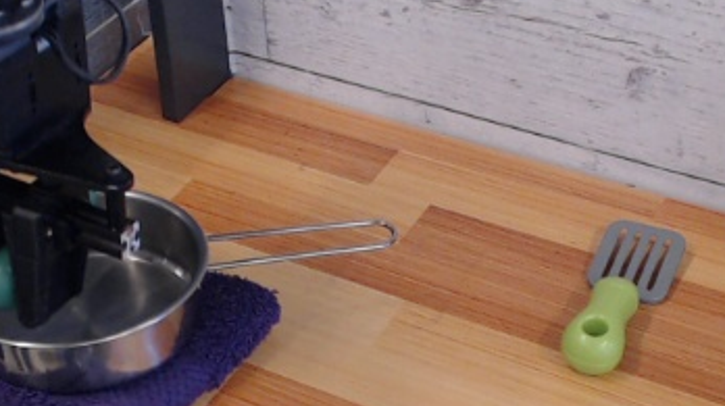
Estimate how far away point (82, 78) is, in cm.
42.2
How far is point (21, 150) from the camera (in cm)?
40.5
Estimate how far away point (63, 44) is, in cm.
40.6
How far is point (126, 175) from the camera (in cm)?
39.9
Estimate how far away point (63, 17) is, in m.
0.40
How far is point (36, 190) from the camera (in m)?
0.41
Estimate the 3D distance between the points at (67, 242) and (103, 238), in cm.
2.0
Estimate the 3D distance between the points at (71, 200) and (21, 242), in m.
0.02
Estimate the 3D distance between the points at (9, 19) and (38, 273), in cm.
8.4
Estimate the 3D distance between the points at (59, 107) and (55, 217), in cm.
3.7
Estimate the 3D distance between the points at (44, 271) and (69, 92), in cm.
6.0
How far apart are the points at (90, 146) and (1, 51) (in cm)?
4.4
